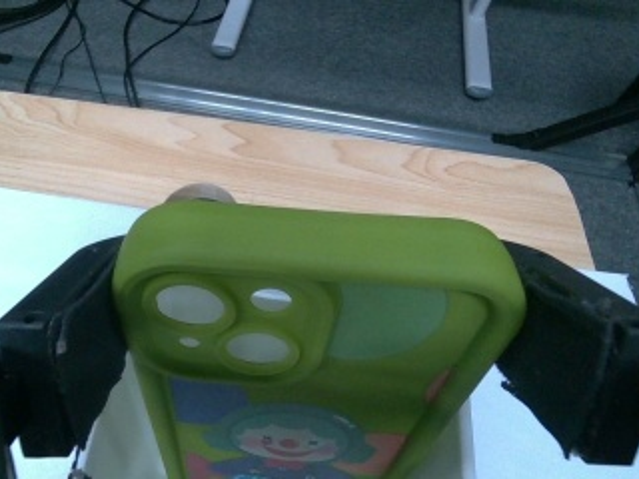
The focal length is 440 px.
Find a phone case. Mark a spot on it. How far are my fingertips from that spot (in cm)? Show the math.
Where the fingertips would meet: at (295, 264), depth ≈ 11.2 cm
Phone case: at (322, 324), depth ≈ 7.7 cm
Ahead = object depth - fingertip depth = 7.7 - 11.2 = -3.5 cm
Right of the fingertips ≈ 0.2 cm
Down from the fingertips ≈ 0.9 cm
Straight-line distance = √(ahead² + right² + down²) = √((-3.5)² + 0.2² + 0.9²) = 3.6 cm
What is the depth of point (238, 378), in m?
0.09
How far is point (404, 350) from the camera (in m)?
0.08
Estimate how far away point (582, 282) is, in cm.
7.3
